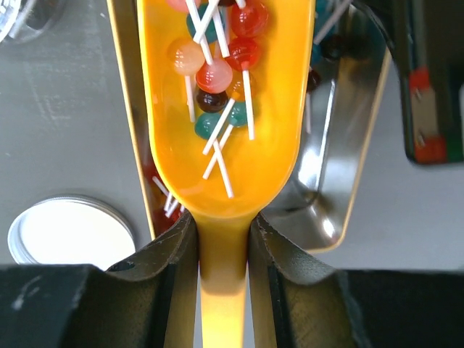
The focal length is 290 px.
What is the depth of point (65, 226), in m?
0.205
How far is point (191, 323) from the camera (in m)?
0.109
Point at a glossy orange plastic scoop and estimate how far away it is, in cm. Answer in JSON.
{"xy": [259, 163], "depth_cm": 13.2}
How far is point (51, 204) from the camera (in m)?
0.194
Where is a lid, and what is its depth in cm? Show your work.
Location: (69, 230)
Edge pixels: (10, 227), (131, 235)
Apparent size = sqrt((131 - 10)^2 + (235 - 227)^2) = 121 px
Physical size: about 8.2 cm
Depth = focal length * physical size / apparent size = 290 * 8.2 / 121 = 19.7 cm
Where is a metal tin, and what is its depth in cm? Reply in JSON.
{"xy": [22, 255], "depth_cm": 21.0}
